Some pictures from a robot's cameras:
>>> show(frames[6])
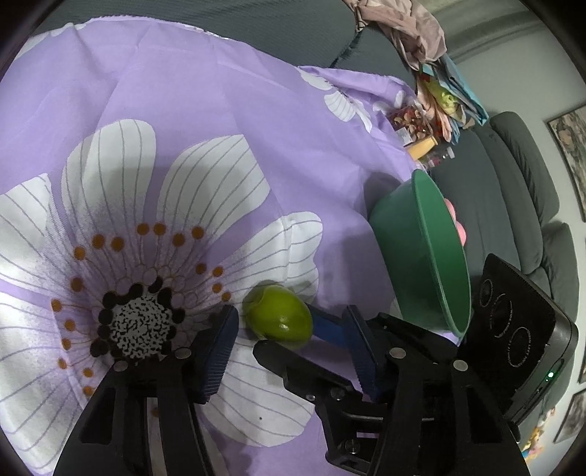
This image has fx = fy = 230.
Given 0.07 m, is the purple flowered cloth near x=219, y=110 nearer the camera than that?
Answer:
no
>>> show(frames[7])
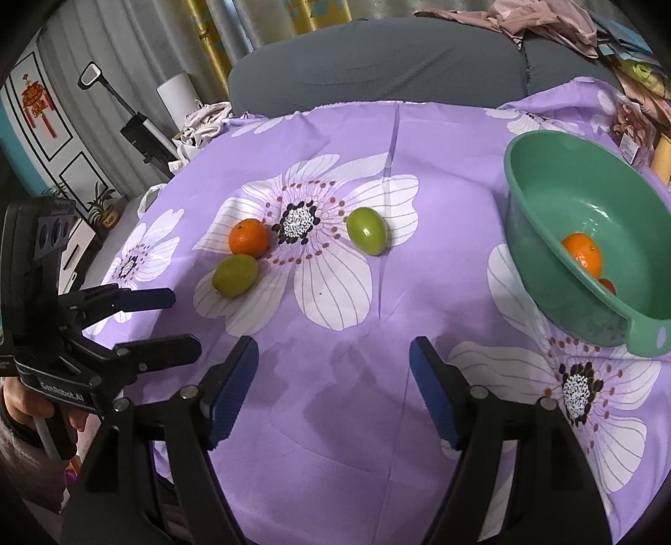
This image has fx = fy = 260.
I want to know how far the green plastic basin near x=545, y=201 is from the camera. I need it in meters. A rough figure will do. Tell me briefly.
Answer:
0.19 m.
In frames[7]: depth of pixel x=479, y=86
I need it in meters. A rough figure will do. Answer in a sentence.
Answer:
The camera is 0.36 m from pixel x=479, y=86.
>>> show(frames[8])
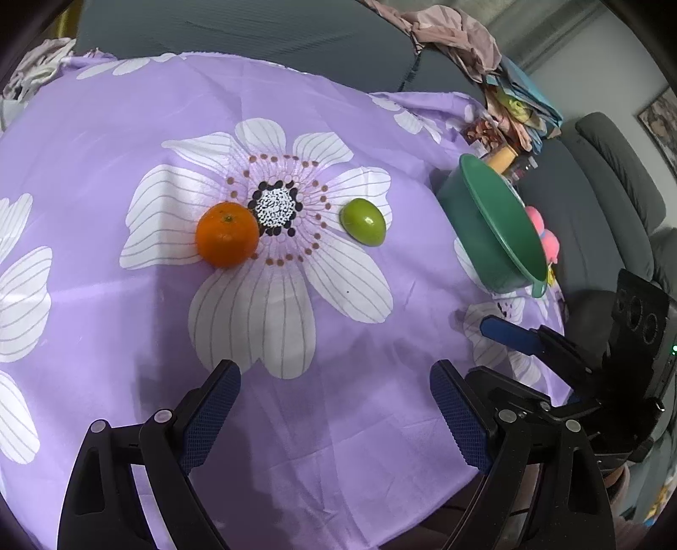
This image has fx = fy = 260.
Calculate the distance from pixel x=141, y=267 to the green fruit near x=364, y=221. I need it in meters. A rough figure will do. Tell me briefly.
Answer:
Close to 0.17 m.
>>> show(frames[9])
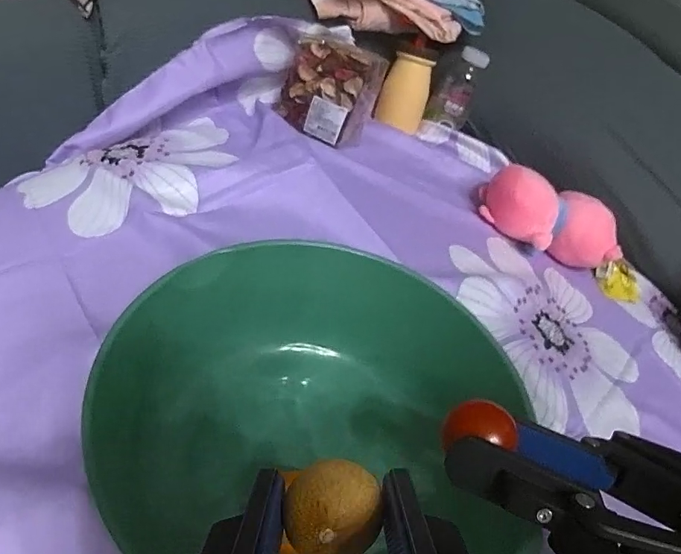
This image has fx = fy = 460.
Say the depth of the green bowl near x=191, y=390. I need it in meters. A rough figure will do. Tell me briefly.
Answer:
Estimated at 0.24 m.
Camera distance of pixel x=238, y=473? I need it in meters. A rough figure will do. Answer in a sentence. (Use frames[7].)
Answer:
Its depth is about 0.11 m.
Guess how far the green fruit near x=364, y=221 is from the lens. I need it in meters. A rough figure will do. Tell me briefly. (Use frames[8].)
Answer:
Close to 0.21 m.
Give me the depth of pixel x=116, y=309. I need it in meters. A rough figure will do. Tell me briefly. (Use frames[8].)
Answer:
Estimated at 0.10 m.
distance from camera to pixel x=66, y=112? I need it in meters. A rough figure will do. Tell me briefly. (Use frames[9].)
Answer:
0.41 m.
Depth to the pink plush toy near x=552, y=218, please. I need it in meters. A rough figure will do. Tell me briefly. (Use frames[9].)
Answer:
Approximately 0.48 m.
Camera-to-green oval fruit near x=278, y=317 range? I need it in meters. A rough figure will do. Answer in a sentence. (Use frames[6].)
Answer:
The depth is 0.11 m.
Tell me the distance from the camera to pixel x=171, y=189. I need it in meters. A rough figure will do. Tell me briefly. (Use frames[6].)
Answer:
0.10 m or so.
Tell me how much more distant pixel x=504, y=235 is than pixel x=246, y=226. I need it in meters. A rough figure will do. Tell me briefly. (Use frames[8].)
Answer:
About 0.22 m.
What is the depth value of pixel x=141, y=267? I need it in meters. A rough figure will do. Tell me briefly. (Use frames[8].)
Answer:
0.11 m, roughly.
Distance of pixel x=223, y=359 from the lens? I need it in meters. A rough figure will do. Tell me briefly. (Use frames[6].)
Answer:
0.09 m.
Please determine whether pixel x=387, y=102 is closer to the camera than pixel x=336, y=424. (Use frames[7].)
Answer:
no
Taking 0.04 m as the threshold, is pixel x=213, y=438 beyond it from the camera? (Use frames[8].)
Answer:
yes
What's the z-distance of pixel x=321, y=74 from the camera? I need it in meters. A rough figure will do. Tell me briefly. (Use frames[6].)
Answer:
0.36 m, roughly.
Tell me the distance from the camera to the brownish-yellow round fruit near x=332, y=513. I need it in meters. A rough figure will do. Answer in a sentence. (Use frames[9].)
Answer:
The camera is 0.10 m from the brownish-yellow round fruit near x=332, y=513.
